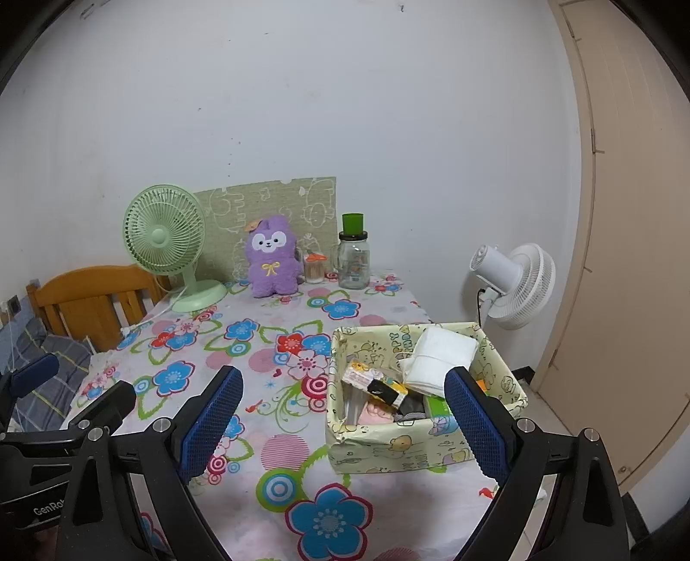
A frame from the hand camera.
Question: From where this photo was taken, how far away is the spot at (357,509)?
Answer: about 20.5 cm

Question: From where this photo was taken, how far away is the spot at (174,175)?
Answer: about 61.7 cm

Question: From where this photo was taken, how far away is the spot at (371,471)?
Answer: about 24.0 cm

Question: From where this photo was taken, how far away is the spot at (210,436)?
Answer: about 7.6 cm

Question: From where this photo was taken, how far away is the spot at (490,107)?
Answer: about 62.8 cm

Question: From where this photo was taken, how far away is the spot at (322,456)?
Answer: about 26.9 cm

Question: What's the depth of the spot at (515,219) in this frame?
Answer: about 81.0 cm

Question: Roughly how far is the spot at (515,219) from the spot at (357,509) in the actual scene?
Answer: about 100.5 cm

